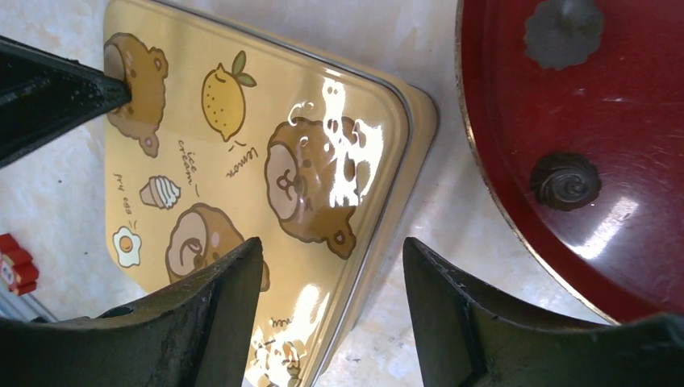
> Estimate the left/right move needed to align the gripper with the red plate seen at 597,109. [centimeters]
12.3 right
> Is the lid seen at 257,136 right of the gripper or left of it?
left
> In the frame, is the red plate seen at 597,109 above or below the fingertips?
above
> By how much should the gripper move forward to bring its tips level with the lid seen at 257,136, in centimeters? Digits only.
4.7
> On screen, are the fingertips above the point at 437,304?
yes
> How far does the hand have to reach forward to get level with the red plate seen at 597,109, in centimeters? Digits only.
5.3
